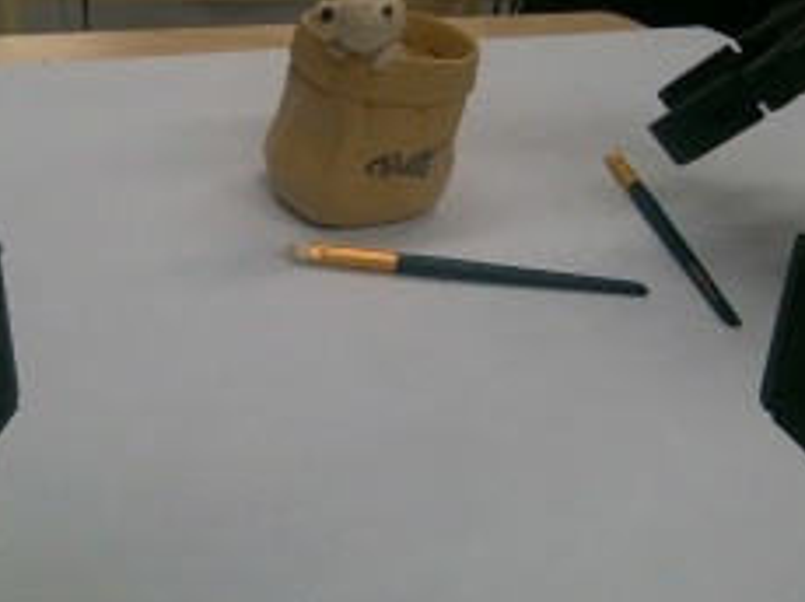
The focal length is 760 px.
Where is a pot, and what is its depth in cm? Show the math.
Pixel: (372, 96)
Endpoints: (285, 79), (457, 125)
Span in the image = √((457 - 285)² + (125 - 79)²) = 178 px
Physical span ≈ 7.5 cm
Depth = focal length × physical span / span in the image = 760 × 7.5 / 178 = 32.0 cm
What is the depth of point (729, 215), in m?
0.39
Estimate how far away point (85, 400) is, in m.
0.23
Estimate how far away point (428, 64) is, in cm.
29.4
